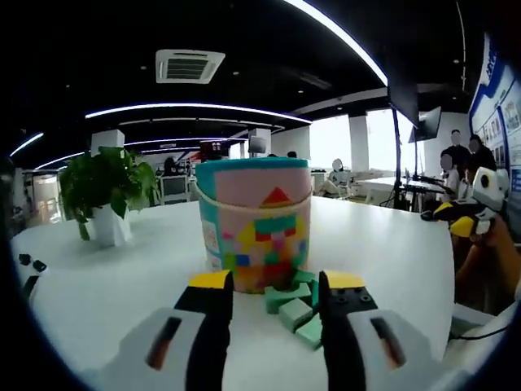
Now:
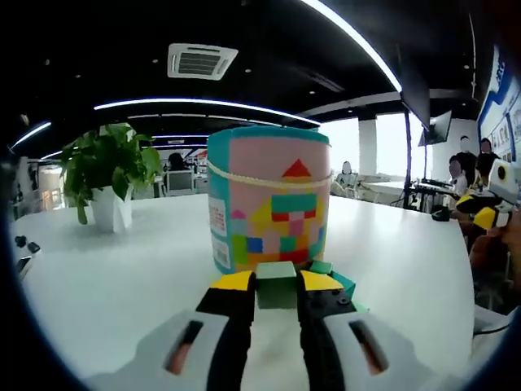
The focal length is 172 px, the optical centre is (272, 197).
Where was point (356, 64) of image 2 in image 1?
[344, 62]
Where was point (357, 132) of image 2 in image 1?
[348, 129]
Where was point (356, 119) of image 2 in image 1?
[346, 116]
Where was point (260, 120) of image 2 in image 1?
[250, 121]
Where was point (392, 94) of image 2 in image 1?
[381, 90]
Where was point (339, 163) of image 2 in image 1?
[329, 161]
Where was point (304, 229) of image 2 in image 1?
[285, 245]
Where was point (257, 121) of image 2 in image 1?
[248, 122]
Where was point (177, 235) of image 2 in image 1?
[175, 247]
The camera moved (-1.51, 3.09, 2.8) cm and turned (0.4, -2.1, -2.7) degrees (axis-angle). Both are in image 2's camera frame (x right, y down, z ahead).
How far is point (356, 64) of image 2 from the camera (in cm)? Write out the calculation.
Same point in image 1: (344, 62)
Lens distortion: too large to triangulate
Depth ≈ 206.4 cm
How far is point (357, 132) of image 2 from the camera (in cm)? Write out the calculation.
Same point in image 1: (348, 129)
Lens distortion: too large to triangulate
Depth ≈ 441.3 cm
